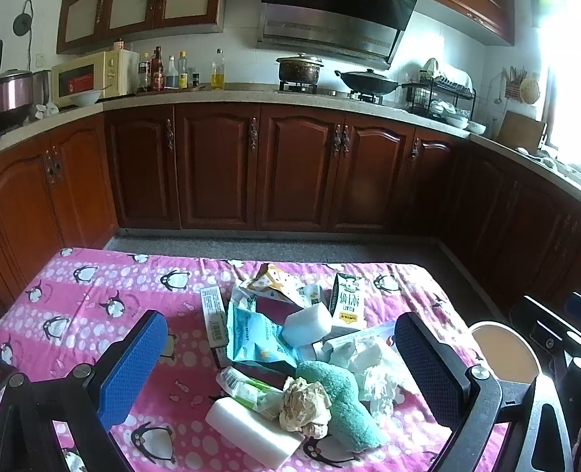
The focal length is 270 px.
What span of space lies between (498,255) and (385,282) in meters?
1.098

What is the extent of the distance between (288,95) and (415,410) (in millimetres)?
1201

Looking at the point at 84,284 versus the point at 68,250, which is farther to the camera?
the point at 68,250

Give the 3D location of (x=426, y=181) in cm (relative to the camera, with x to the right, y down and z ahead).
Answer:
(78.6, -31.5, 142.5)

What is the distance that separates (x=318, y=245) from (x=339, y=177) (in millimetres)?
404

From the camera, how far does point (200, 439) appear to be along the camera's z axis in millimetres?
222

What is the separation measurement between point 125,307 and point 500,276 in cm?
152.8

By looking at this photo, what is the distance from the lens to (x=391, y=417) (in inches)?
10.30

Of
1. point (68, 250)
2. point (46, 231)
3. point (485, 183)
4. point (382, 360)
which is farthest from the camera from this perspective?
point (485, 183)

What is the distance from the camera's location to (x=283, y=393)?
0.235m

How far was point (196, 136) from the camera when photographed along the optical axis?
1156 millimetres

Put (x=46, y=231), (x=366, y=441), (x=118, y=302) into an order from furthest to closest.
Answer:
(x=46, y=231)
(x=118, y=302)
(x=366, y=441)

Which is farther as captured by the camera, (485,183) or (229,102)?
(485,183)

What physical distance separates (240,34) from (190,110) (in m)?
0.742

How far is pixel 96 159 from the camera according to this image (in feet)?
3.326

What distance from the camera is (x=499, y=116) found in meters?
1.461

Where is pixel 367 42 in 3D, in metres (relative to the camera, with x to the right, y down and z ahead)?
(0.506, -1.247, 1.394)

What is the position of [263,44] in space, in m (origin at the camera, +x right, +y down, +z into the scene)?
(-0.155, -1.193, 1.390)

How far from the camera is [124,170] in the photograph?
1170 millimetres

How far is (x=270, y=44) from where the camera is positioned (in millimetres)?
1399

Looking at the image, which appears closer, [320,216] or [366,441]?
[366,441]

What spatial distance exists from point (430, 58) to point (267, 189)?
58.13 inches

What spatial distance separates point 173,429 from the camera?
0.225m
